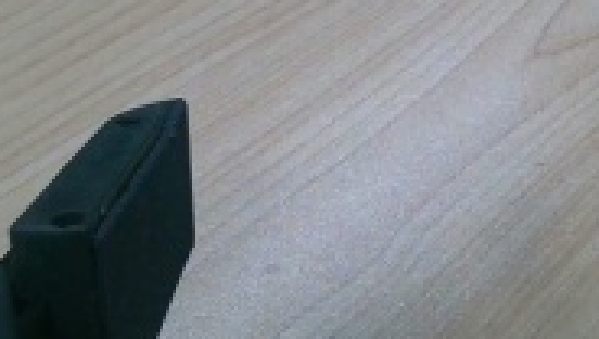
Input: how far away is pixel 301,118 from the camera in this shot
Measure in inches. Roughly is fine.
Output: ~6 in
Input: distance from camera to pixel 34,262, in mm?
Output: ~69 mm
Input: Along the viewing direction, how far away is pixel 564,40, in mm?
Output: ~171 mm
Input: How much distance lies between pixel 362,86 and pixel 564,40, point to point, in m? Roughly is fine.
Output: ~0.05 m
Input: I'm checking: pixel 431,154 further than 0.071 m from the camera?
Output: yes
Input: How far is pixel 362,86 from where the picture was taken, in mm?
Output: ~166 mm
